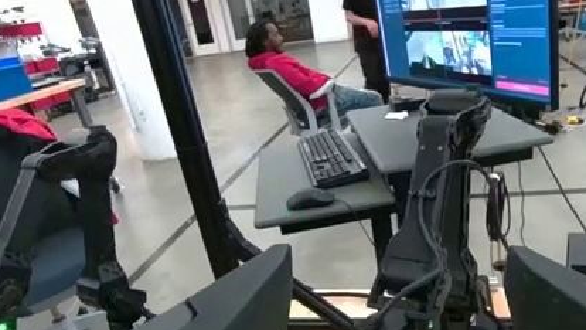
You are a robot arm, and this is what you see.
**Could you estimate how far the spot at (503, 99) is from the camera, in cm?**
102 centimetres.

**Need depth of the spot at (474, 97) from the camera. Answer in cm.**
59 centimetres.

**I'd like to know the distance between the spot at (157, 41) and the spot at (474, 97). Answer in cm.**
42 centimetres.

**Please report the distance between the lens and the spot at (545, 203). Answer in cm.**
269 centimetres.

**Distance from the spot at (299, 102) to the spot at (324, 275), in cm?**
139 centimetres.

